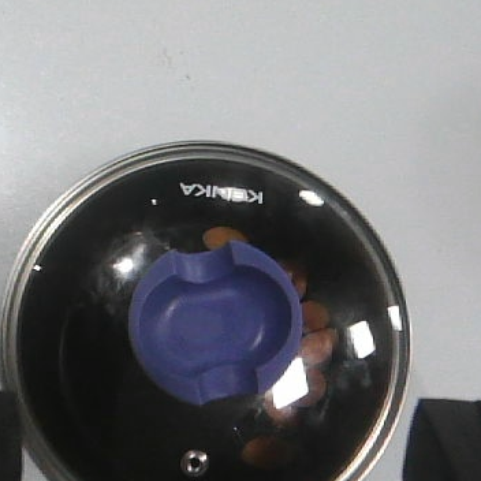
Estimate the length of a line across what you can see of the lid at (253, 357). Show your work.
True size ≈ 16.8 cm
Endpoints: (6, 296), (402, 395)
Size in the image = sqrt((402 - 6)^2 + (395 - 296)^2) = 408 px
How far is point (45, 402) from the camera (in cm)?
27.4
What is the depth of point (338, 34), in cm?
39.8
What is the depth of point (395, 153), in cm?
38.7
